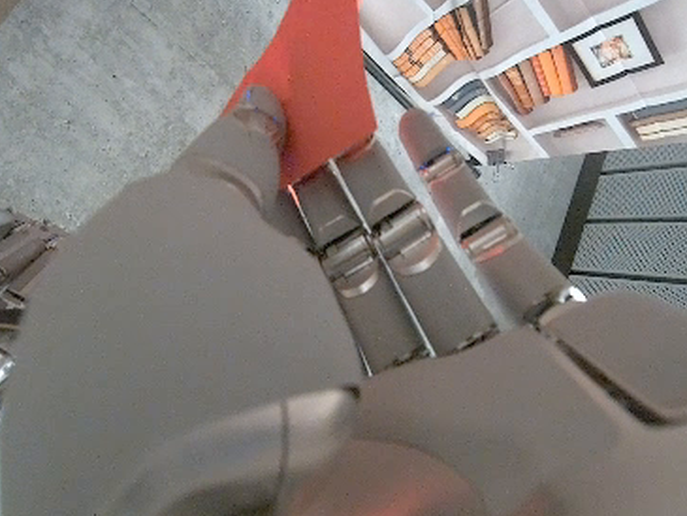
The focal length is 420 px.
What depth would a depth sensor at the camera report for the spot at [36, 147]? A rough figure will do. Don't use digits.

Sixty-eight centimetres.

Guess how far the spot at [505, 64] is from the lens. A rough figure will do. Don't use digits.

Seventy-three centimetres.

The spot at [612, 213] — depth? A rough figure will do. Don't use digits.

One hundred forty-four centimetres.

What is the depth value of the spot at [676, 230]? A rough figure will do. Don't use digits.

One hundred twenty-seven centimetres.

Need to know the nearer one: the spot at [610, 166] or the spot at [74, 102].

The spot at [74, 102].

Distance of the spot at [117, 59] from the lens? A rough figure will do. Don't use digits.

Seventy-three centimetres.

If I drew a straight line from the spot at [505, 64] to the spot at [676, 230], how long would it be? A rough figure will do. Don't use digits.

Ninety-five centimetres.

